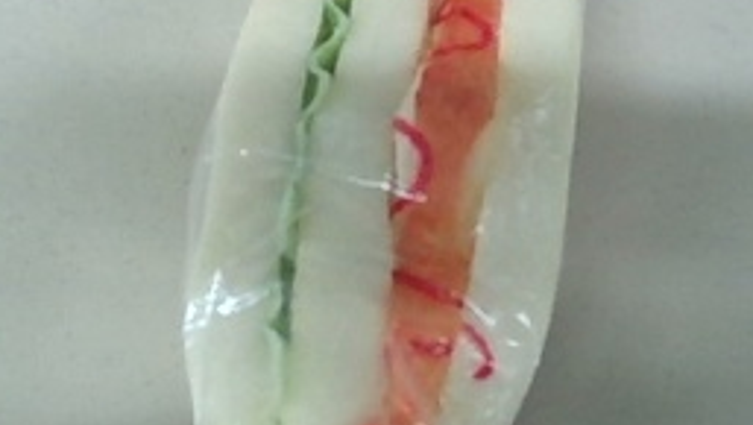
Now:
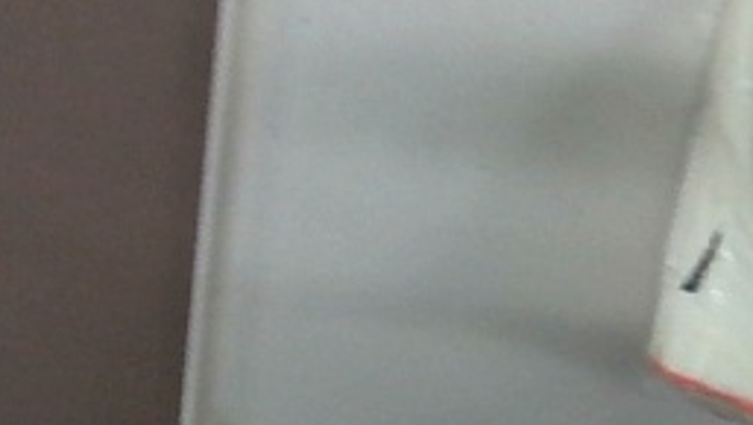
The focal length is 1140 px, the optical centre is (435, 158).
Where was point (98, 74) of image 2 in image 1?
out of view
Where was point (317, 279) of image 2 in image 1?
out of view
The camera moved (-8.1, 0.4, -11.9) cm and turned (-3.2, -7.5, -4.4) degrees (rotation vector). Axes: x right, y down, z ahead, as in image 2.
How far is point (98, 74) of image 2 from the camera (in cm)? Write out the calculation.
Same point in image 1: out of view, so can't triangulate
Estimated depth ≈ 35.4 cm
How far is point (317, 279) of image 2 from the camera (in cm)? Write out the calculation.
Same point in image 1: out of view, so can't triangulate
Estimated depth ≈ 36.4 cm
